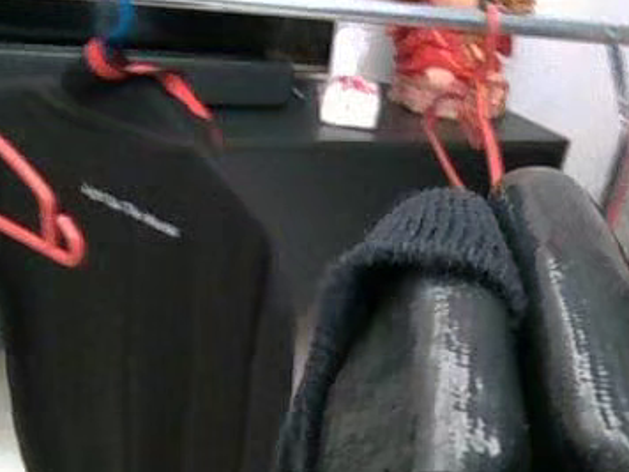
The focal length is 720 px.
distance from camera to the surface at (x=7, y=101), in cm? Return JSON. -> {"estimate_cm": 62.4}
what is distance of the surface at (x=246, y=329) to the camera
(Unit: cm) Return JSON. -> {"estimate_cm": 57.8}
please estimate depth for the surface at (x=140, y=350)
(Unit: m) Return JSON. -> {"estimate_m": 0.667}
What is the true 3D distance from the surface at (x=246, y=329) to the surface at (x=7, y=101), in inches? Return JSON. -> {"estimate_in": 10.8}
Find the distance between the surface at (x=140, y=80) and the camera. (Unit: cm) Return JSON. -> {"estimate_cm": 56.9}
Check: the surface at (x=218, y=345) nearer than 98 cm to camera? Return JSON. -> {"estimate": true}
